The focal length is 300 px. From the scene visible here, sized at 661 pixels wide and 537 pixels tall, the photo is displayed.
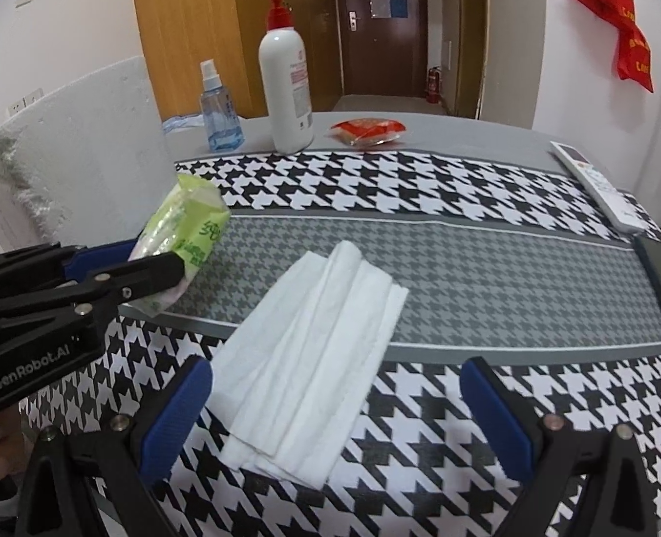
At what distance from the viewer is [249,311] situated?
0.560 ft

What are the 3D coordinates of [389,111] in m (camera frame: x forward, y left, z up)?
(2.731, -0.601, 1.617)

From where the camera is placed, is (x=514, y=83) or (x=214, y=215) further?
(x=514, y=83)

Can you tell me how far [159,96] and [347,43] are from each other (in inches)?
103.18

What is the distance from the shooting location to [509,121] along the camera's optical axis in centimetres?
116.9

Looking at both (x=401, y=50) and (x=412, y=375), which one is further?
(x=401, y=50)

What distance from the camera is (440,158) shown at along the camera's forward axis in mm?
292

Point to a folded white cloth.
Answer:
(315, 355)

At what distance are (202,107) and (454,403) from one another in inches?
15.75

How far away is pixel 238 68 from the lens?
3.646 ft

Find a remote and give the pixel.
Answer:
[599, 189]

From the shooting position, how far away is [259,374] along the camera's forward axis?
12.8 centimetres

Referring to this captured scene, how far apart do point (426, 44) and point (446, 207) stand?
12.068 feet

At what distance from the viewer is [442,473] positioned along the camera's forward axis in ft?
0.325

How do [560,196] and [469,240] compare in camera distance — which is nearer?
[469,240]

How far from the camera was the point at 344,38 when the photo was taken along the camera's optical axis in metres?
2.789

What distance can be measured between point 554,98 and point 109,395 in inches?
57.66

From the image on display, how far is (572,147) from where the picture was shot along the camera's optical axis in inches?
11.63

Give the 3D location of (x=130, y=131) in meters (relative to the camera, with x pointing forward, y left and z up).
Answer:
(0.205, 0.181, 0.124)
